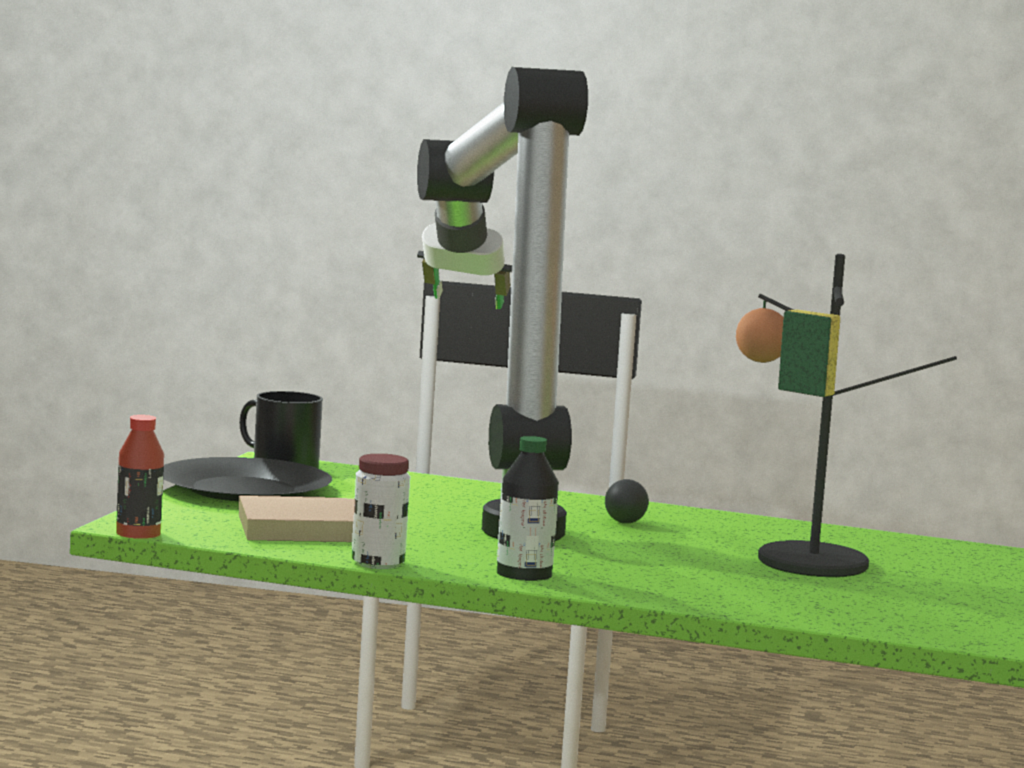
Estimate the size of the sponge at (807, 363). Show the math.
True size ~ 9.2 cm
Edge pixels: (805, 393), (812, 312)
Size in pixels = sqrt((812 - 805)**2 + (393 - 312)**2) = 81 px
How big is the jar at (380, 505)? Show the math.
True size ~ 13.0 cm
Edge pixels: (377, 568), (384, 454)
Size in pixels = sqrt((384 - 377)**2 + (568 - 454)**2) = 114 px
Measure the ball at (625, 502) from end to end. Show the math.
True size ~ 5.4 cm
Edge pixels: (611, 517), (641, 486)
Size in pixels = sqrt((641 - 611)**2 + (517 - 486)**2) = 43 px
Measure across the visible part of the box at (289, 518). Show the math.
True size ~ 13.5 cm
Edge pixels: (239, 518), (352, 520)
Size in pixels = sqrt((352 - 239)**2 + (520 - 518)**2) = 113 px
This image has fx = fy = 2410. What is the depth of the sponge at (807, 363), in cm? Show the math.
Depth = focal length * true size / size in pixels = 2410 * 9.2 / 81 = 273.7 cm
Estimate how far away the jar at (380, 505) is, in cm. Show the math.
Depth = focal length * true size / size in pixels = 2410 * 13.0 / 114 = 274.8 cm
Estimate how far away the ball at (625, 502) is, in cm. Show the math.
Depth = focal length * true size / size in pixels = 2410 * 5.4 / 43 = 302.7 cm
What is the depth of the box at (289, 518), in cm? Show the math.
Depth = focal length * true size / size in pixels = 2410 * 13.5 / 113 = 287.9 cm
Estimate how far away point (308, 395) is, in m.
3.285
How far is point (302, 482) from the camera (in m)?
3.141
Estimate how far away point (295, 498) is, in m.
2.965
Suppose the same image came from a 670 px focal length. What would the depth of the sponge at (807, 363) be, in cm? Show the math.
Depth = focal length * true size / size in pixels = 670 * 9.2 / 81 = 76.1 cm
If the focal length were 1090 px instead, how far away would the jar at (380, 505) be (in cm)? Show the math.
Depth = focal length * true size / size in pixels = 1090 * 13.0 / 114 = 124.3 cm
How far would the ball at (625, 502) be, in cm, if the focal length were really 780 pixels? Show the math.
Depth = focal length * true size / size in pixels = 780 * 5.4 / 43 = 98.0 cm
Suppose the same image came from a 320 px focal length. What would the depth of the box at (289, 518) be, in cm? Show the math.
Depth = focal length * true size / size in pixels = 320 * 13.5 / 113 = 38.2 cm
